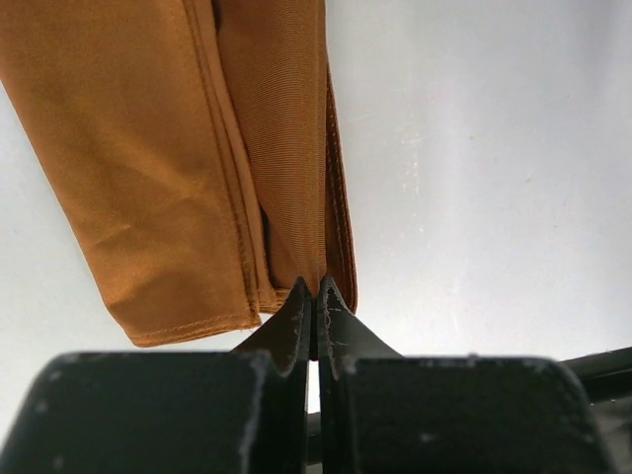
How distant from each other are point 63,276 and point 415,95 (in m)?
0.206

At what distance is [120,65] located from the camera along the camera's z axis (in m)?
0.153

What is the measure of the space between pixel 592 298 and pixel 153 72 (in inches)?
11.37

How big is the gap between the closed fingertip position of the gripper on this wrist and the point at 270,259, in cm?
3.4

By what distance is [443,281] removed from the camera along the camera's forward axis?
0.756ft

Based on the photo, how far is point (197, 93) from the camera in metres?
0.156

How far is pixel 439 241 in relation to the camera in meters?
0.221

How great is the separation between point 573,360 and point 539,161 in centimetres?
15.3

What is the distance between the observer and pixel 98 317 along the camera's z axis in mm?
208

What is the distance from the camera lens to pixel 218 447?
0.091ft

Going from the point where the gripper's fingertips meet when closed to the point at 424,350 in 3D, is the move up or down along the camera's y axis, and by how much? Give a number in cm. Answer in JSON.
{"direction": "down", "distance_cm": 5.8}

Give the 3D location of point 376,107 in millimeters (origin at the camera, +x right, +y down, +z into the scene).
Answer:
(30, -64, 192)

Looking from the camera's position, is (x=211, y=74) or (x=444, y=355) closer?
(x=211, y=74)

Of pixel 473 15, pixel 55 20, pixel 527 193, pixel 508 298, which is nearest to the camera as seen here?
pixel 55 20

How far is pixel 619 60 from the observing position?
0.650 feet

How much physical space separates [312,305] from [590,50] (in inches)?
7.92

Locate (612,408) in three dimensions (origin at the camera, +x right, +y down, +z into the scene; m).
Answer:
(0.222, 0.132, 0.280)

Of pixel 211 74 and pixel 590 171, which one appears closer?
pixel 211 74

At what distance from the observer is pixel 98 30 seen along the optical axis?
14.9 cm

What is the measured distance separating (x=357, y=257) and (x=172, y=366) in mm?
189

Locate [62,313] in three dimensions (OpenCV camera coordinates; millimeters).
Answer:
(-138, 44, 205)

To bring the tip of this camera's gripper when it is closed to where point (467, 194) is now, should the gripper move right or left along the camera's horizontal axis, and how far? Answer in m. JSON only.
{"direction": "right", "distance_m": 0.087}

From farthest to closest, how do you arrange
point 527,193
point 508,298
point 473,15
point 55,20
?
point 508,298 > point 527,193 > point 473,15 > point 55,20

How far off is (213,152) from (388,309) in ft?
0.452

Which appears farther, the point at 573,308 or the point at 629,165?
the point at 573,308

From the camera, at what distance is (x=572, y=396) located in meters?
0.030

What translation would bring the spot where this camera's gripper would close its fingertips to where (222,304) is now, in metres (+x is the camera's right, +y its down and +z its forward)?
(-0.044, 0.016, 0.035)
